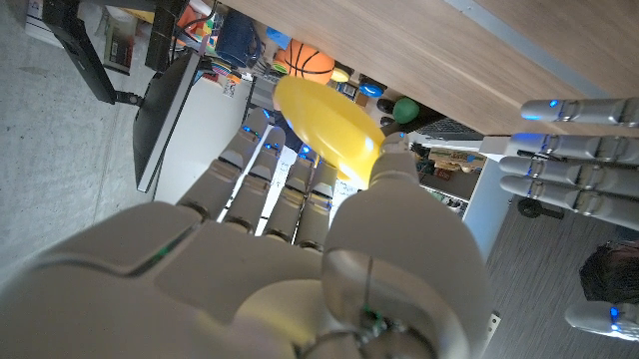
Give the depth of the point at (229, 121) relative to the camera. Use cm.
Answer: Approximately 205.7 cm.
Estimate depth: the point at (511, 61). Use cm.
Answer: The point at (511, 61) sits about 28.5 cm away.
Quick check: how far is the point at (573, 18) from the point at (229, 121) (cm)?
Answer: I'd say 216.2 cm.
